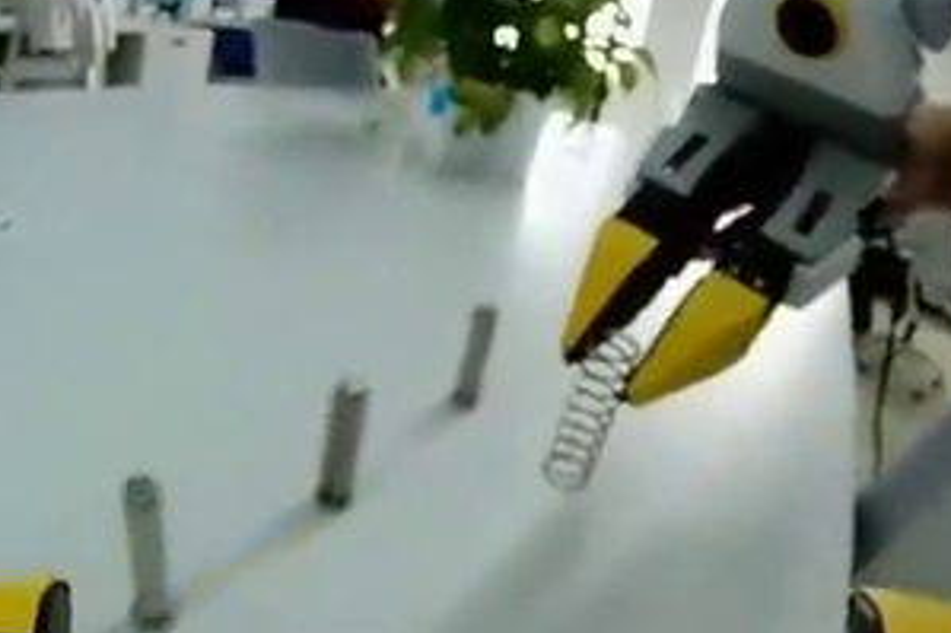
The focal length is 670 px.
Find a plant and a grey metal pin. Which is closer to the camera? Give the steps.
Plant: pixel (500, 36), depth ≈ 84.2 cm
Grey metal pin: pixel (351, 399), depth ≈ 24.4 cm
Comparison: 24.4 < 84.2
Answer: grey metal pin
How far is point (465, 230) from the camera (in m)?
0.67
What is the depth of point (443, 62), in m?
0.87
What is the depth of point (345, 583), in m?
0.23
